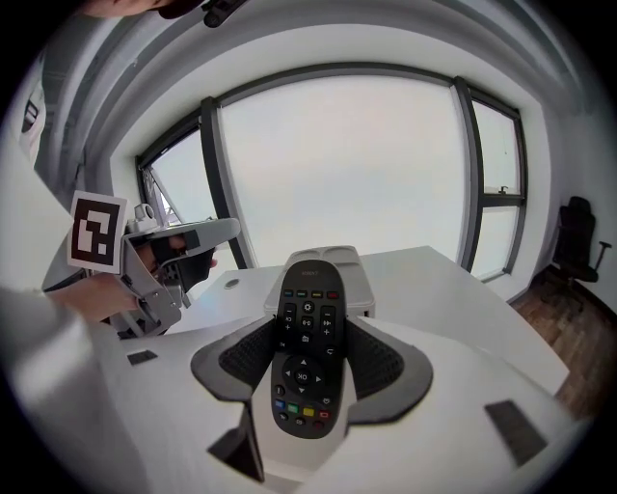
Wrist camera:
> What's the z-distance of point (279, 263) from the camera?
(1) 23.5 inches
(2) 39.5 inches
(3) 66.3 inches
(2)
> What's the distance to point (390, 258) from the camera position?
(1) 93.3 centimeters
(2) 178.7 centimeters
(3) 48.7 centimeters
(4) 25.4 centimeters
(3)
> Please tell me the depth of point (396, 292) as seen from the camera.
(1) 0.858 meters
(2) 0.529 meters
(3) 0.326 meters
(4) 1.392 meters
(3)
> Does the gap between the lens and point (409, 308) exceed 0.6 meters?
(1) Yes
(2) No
(2)
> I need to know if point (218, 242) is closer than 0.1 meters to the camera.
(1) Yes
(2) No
(2)
